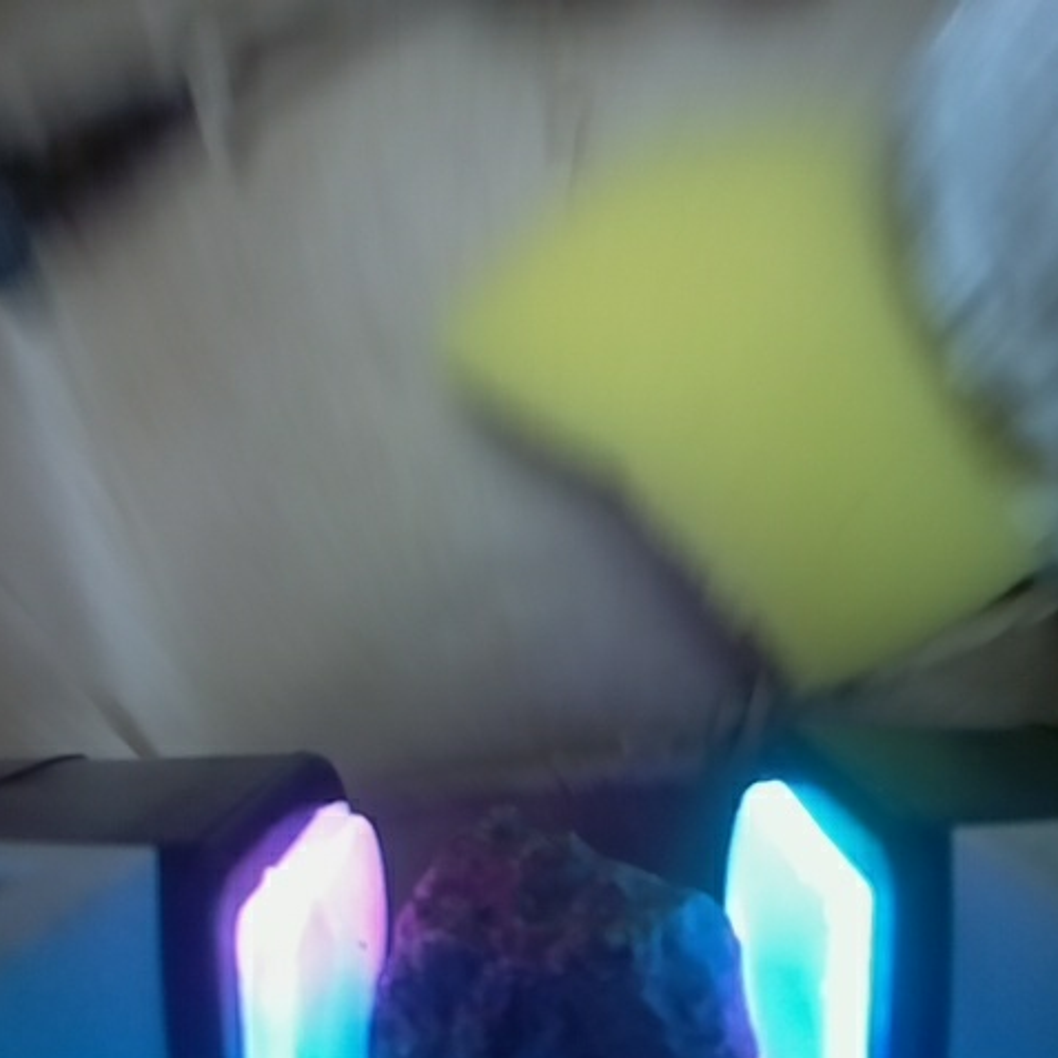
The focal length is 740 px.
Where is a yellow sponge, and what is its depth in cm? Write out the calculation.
Pixel: (704, 338)
Opposite edges: (625, 168), (845, 675)
Size in the image = sqrt((845 - 625)^2 + (675 - 168)^2) = 553 px
True size ≈ 5.2 cm
Depth = focal length * true size / size in the image = 740 * 5.2 / 553 = 7.0 cm
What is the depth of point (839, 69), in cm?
8.5
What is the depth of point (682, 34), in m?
0.089
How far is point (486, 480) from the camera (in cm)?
10.4
